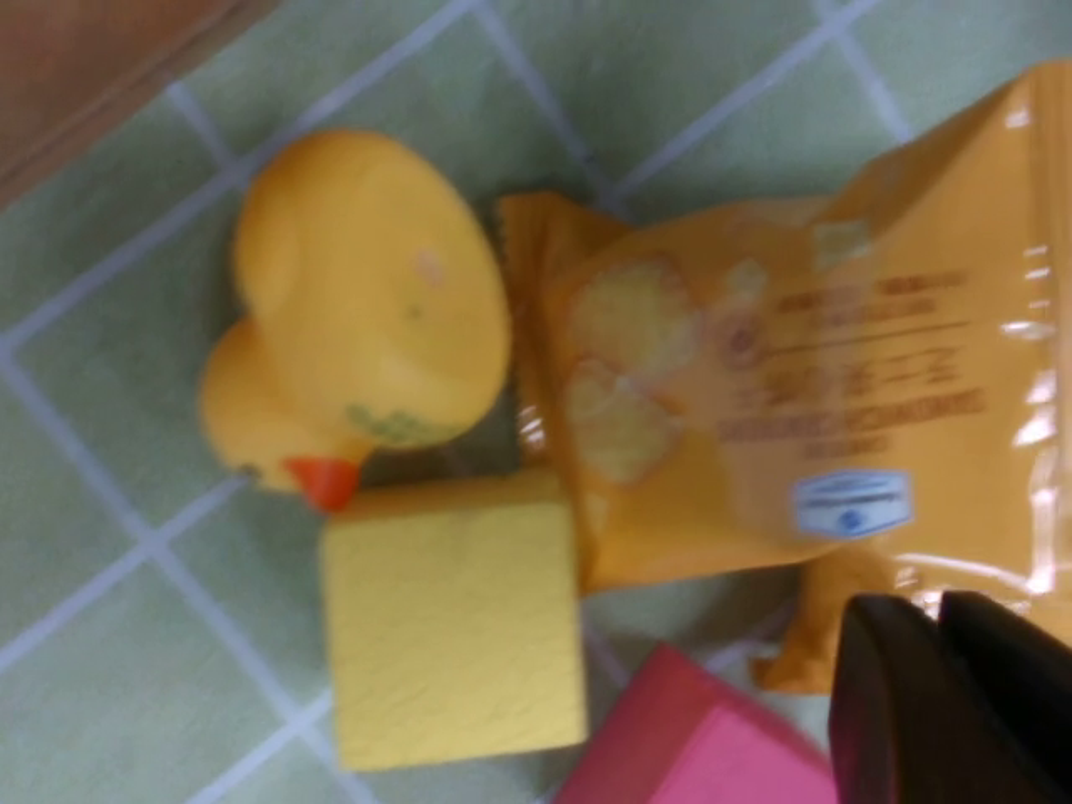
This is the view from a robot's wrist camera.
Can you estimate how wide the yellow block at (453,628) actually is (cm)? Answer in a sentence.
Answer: To fit around the yellow block at (453,628), the fingers should spread 3.7cm.
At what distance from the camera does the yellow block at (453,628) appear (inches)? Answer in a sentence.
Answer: The yellow block at (453,628) has a depth from the camera of 5.9in.
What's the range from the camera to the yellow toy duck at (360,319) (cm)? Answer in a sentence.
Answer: Looking through the camera, the yellow toy duck at (360,319) is about 14.2cm away.
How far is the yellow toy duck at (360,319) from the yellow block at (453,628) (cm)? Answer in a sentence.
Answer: The distance of the yellow toy duck at (360,319) from the yellow block at (453,628) is about 4.8cm.
